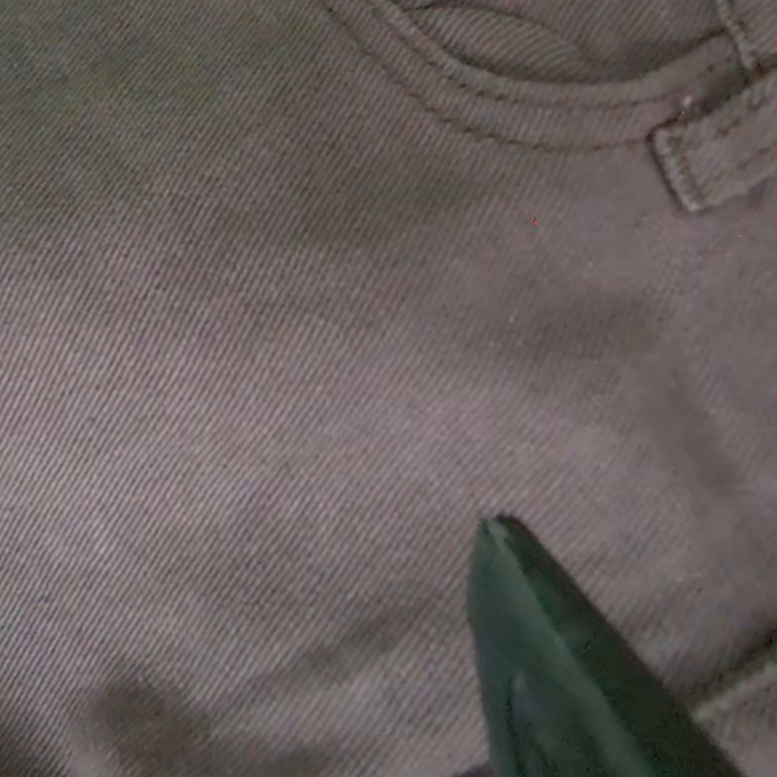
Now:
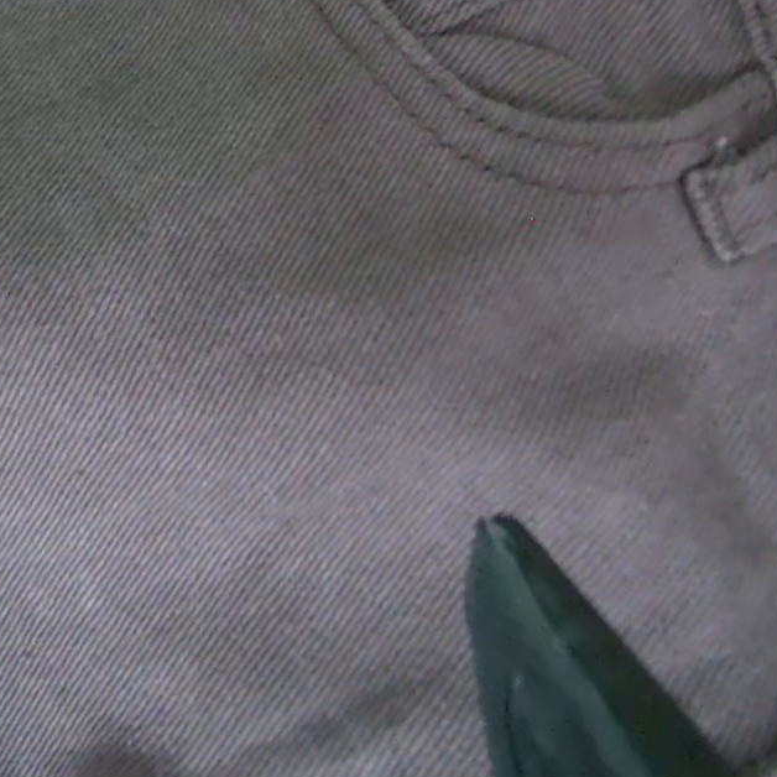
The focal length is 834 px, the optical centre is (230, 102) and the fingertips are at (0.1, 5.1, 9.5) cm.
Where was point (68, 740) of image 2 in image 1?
[84, 679]
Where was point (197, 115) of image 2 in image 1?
[197, 85]
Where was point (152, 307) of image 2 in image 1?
[157, 261]
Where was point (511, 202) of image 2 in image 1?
[490, 160]
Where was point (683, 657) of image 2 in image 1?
[654, 581]
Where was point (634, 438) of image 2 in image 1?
[605, 376]
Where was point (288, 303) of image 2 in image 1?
[283, 255]
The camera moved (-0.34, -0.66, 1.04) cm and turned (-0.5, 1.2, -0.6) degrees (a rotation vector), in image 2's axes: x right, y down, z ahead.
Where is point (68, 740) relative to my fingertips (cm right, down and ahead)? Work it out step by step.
In image 1: (84, 679)
Lens distortion: small
Corrected for the turn = (84, 679) rotated by (0.5, -1.2, 0.6) degrees = (61, 669)
Parallax in y = 669 - 740 = -71 px
Pixels from centre = 669 - 102 = 567 px
Depth = (focal length · move down - pixels from centre · move ahead) / parallax = (834 · (-0.66) - 567 · 1.04) / (-71) = (-550.44 - 589.68) / (-71) = -1140.12 / (-71) = 16.1 cm
Right of the camera ≈ -3.1 cm
Down from the camera ≈ 11.5 cm
Offset = (right, down, depth) - fingertips = (-3.1, 11.5, 16.1) - (0.1, 5.1, 9.5) = (-3.2, 6.4, 6.6) cm
Between the fingers? no
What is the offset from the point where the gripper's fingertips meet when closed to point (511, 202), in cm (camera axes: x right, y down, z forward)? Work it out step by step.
In image 1: (490, 160)
Lens distortion: small
Corrected for the turn = (490, 160) rotated by (0.5, -1.2, 0.6) degrees = (470, 155)
Parallax in y = 155 - 202 = -47 px
Pixels from centre = 155 - 102 = 53 px
Depth = (focal length · move down - pixels from centre · move ahead) / parallax = (834 · (-0.66) - 53 · 1.04) / (-47) = (-550.44 - 55.12) / (-47) = -605.56 / (-47) = 12.9 cm
Right of the camera ≈ 4.4 cm
Down from the camera ≈ 1.4 cm
Offset = (right, down, depth) - fingertips = (4.4, 1.4, 12.9) - (0.1, 5.1, 9.5) = (4.3, -3.7, 3.4) cm
Between the fingers? no
